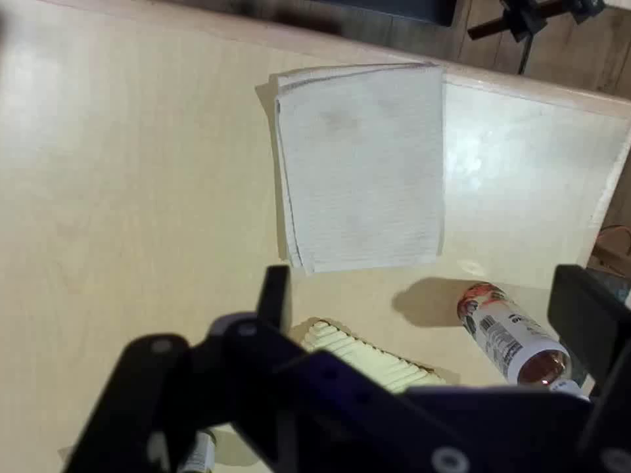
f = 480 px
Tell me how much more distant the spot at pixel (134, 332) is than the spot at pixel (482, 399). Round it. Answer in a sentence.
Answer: Seen from the camera, the spot at pixel (134, 332) lies further off than the spot at pixel (482, 399) by about 19 inches.
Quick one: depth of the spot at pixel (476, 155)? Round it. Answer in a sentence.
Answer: The photo places the spot at pixel (476, 155) at a depth of 22 inches.
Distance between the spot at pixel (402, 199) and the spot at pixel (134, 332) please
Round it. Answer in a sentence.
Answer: Measured in 3D, the distance from the spot at pixel (402, 199) to the spot at pixel (134, 332) is 14 inches.
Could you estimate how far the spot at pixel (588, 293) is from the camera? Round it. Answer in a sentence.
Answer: From the lens, the spot at pixel (588, 293) is about 5 inches away.
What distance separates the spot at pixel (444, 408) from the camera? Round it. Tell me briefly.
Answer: The depth of the spot at pixel (444, 408) is 4 inches.
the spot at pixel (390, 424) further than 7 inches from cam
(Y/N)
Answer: N.
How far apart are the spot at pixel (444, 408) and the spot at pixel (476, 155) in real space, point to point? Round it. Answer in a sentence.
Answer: distance from the spot at pixel (444, 408) to the spot at pixel (476, 155) is roughly 20 inches
